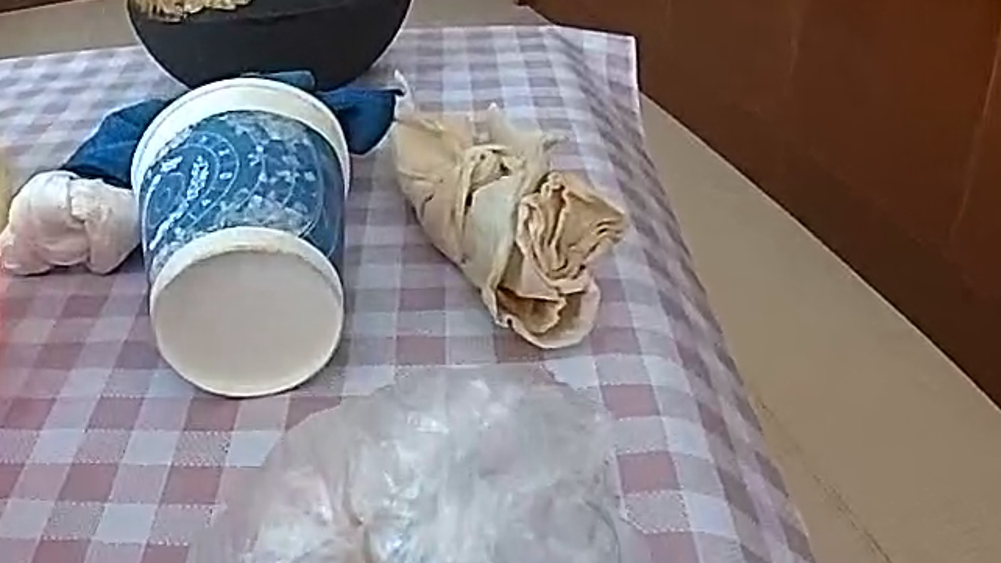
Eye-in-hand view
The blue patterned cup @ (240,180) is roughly 2.2 inches across.
